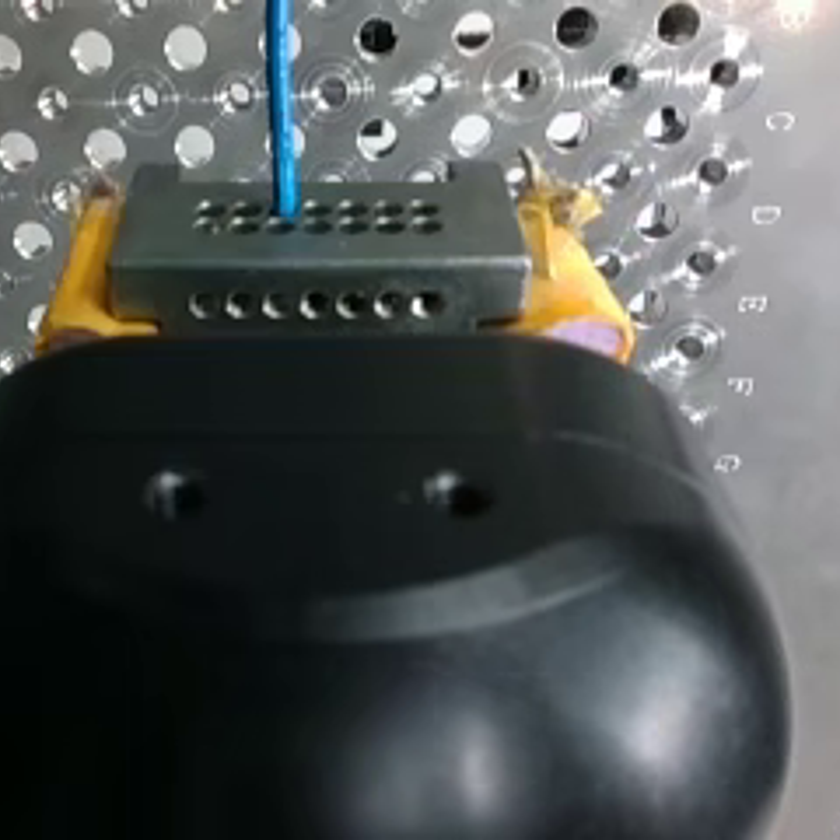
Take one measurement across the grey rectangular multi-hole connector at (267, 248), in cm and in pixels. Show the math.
True size: about 4.7 cm
Opposite edges: (113, 250), (526, 246)
Size in pixels = sqrt((526 - 113)^2 + (250 - 246)^2) = 413 px
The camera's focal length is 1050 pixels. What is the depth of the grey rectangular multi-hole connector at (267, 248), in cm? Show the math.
Depth = focal length * true size / size in pixels = 1050 * 4.7 / 413 = 11.9 cm
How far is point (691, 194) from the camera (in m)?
0.23
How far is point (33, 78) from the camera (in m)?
0.23
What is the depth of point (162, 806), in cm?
6.8
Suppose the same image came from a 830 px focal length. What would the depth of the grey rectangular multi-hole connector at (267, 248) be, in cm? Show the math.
Depth = focal length * true size / size in pixels = 830 * 4.7 / 413 = 9.4 cm
